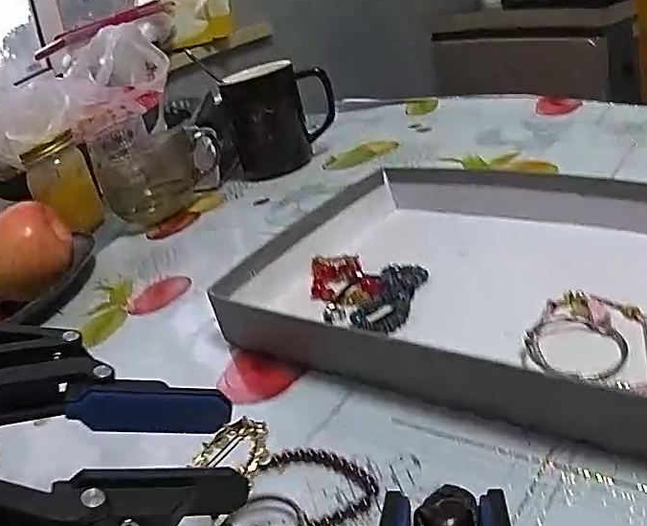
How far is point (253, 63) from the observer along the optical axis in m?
1.311

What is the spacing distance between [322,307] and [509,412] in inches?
6.18

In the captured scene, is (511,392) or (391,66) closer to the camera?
(511,392)

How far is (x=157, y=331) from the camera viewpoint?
405mm

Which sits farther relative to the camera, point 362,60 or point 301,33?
point 362,60

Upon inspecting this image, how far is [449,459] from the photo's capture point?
0.755 feet

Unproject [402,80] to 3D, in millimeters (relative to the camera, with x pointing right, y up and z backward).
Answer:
(219, 559, -1725)

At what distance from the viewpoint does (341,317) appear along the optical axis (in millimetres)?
344

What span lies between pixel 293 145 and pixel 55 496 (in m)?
0.518

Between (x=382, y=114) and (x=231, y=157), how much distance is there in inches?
8.57

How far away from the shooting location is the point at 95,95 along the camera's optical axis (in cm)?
67.3

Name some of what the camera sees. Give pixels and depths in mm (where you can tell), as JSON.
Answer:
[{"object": "plastic bag", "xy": [107, 79], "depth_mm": 701}, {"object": "glass cup", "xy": [160, 177]}, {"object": "apple", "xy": [26, 249], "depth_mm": 478}]

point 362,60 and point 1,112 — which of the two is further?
point 362,60

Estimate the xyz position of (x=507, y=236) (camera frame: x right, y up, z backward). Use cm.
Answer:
(12.2, 2.0, -38.3)

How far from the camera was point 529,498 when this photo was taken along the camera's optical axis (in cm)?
20.0

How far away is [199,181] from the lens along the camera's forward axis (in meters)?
0.635

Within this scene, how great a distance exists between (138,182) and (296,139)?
0.176 meters

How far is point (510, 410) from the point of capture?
230mm
